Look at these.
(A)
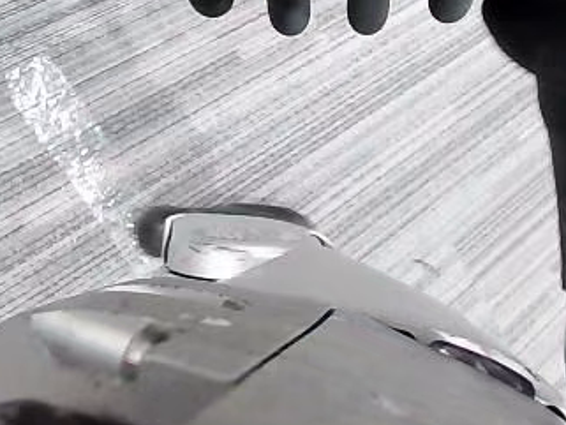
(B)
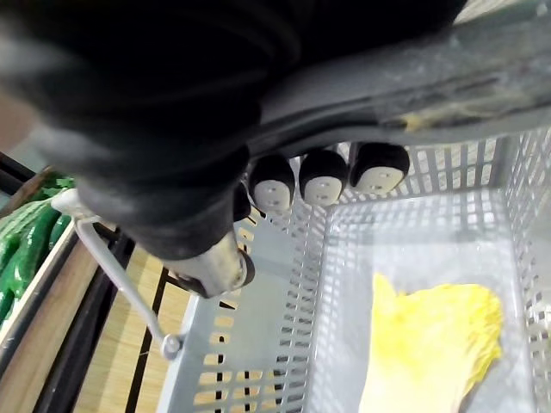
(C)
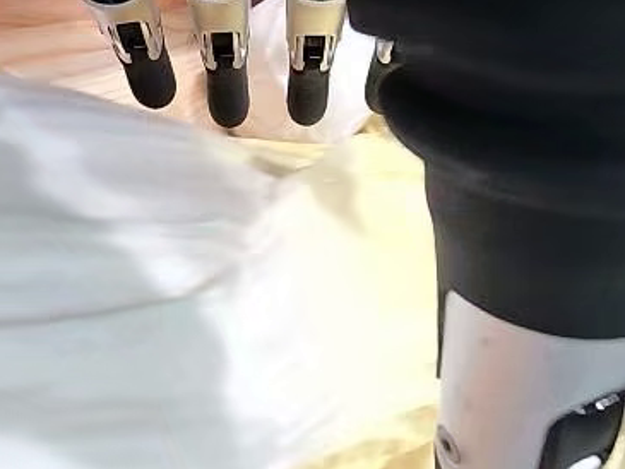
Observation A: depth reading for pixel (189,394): 14 cm
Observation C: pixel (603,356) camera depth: 8 cm
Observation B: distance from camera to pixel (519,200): 24 cm
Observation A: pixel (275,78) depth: 59 cm
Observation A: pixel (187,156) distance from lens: 57 cm
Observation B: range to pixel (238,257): 10 cm
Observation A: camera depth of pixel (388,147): 64 cm
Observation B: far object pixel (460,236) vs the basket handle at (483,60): pixel (460,236)
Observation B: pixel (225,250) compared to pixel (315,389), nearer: pixel (225,250)
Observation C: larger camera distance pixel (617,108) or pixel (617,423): pixel (617,423)
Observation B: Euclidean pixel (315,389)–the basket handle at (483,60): 33 cm
